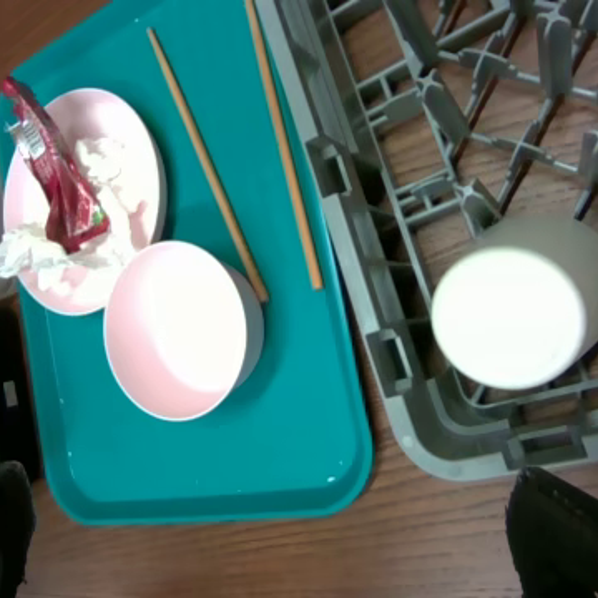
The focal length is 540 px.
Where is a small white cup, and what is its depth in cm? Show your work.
Position in the image: (529, 296)
Endpoints: (474, 248), (580, 355)
Size in pixels = sqrt((580 - 474)**2 + (355 - 248)**2) = 151 px
Physical size ~ 5.4 cm
Depth = focal length * physical size / size in pixels = 540 * 5.4 / 151 = 19.3 cm
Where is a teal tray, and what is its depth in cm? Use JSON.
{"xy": [266, 459], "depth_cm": 38.5}
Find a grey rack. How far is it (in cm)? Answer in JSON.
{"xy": [469, 439], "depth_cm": 24.8}
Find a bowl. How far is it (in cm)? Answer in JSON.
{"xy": [185, 323], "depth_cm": 40.5}
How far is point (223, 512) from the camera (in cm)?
39.0
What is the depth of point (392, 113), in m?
0.320
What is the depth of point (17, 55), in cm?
52.1
